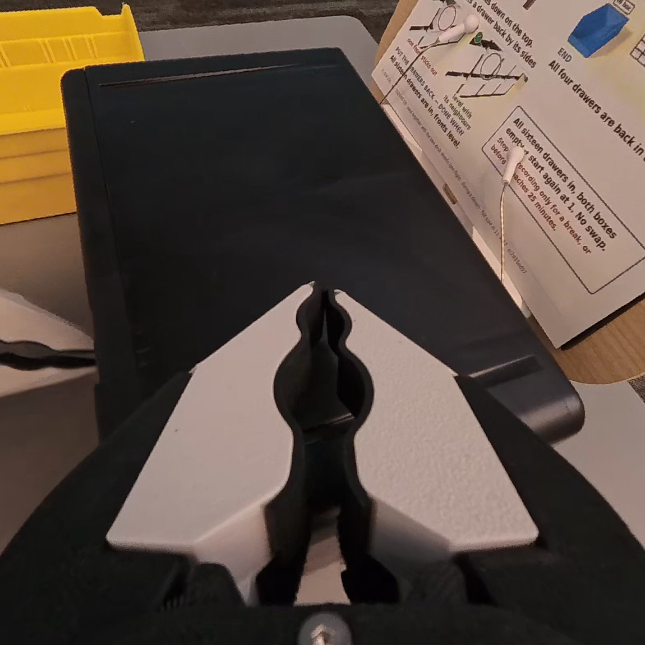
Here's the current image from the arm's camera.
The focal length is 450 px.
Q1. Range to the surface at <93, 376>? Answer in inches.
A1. 15.0in

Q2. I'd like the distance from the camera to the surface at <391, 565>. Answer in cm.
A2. 7.4cm

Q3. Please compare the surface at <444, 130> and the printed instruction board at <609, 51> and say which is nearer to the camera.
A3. the printed instruction board at <609, 51>

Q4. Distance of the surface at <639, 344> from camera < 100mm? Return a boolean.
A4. false

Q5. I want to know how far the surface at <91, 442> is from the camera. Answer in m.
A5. 0.351m

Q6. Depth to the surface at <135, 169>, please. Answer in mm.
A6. 206mm

